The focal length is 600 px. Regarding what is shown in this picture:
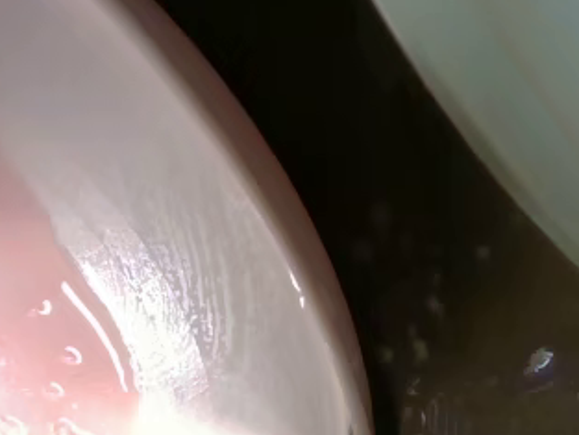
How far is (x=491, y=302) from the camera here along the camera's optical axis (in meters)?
0.076

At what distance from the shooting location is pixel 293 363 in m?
0.093

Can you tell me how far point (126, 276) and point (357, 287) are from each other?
0.039 meters

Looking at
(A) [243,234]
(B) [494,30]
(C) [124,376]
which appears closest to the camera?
(B) [494,30]

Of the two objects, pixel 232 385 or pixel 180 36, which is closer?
pixel 180 36

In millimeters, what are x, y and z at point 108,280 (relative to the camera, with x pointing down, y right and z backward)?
(10, -29, -102)

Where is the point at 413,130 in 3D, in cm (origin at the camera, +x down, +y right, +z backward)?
(-1.0, 1.5, -7.1)

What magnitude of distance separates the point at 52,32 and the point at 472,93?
0.054 meters

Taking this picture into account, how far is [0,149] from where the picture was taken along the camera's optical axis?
98 millimetres

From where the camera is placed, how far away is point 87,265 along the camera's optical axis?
0.102 metres

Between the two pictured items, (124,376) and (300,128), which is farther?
(124,376)

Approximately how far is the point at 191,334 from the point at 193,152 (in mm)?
33

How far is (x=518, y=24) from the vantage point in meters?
0.062

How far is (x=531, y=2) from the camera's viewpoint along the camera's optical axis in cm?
6.0

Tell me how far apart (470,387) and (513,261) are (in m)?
0.022

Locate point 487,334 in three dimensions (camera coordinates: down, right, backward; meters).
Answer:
(0.016, 0.027, -0.078)

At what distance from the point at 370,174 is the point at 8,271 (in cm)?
7.0

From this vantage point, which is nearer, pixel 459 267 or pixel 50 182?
pixel 459 267

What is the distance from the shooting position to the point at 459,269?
0.248 ft

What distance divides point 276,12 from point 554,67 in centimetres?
3.2

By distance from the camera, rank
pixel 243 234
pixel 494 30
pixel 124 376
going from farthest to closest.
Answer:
pixel 124 376 > pixel 243 234 > pixel 494 30

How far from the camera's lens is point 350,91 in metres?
0.072

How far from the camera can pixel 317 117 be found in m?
0.074
